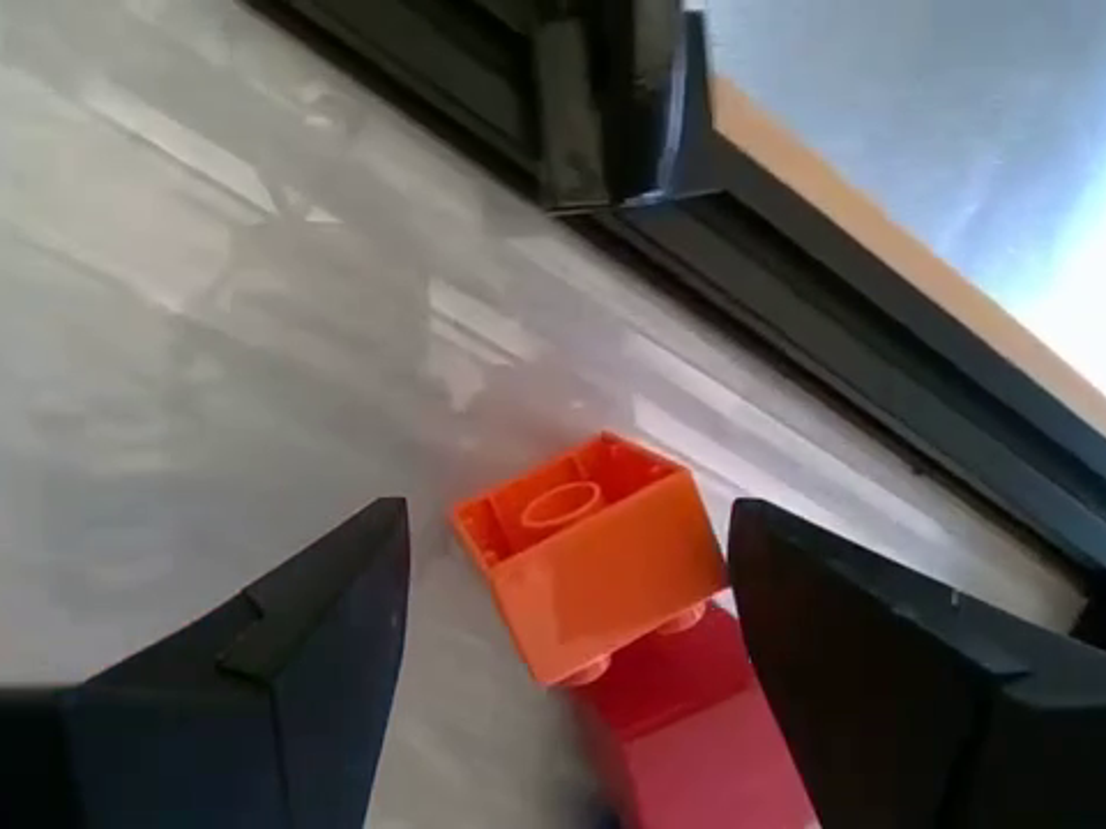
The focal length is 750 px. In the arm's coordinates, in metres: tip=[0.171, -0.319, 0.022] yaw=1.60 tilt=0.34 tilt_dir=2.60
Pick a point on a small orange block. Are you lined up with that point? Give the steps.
Small orange block: pixel (591, 540)
Where the gripper would land: (561, 538)
Gap right in the image ≈ 0.002 m
Gap up in the image ≈ 0.002 m
Image right, in the arm's axes = (cos(yaw), sin(yaw)) = (cos(1.60), sin(1.60)) = (-0.029, 1.000)
Image up, in the arm's axes = (-sin(yaw), cos(yaw)) = (-1.000, -0.029)
Move = gap right × image right + gap up × image up = 0.002 × (-0.029, 1.000) + 0.002 × (-1.000, -0.029) = (-0.002, 0.002) m
Goal = tip + move = (0.171, -0.319) + (-0.002, 0.002) = (0.169, -0.317) m
Length of the move = √((-0.002)² + 0.002²) = 0.003 m
Lined up (within 0.02 m)? 0.003 < 0.02, so yes
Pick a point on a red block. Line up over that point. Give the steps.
Red block: pixel (692, 761)
Where the gripper would land: (561, 538)
Gap right in the image ≈ 0.019 m
Gap up in the image ≈ -0.034 m
Image right, in the arm's axes = (cos(yaw), sin(yaw)) = (cos(1.60), sin(1.60)) = (-0.029, 1.000)
Image up, in the arm's axes = (-sin(yaw), cos(yaw)) = (-1.000, -0.029)
Move = gap right × image right + gap up × image up = 0.019 × (-0.029, 1.000) + (-0.034) × (-1.000, -0.029) = (0.033, 0.020) m
Goal = tip + move = (0.171, -0.319) + (0.033, 0.020) = (0.204, -0.299) m
Length of the move = √(0.033² + 0.020²) = 0.039 m
Already lined up (within 0.02 m)? 0.039 ≥ 0.02, so no
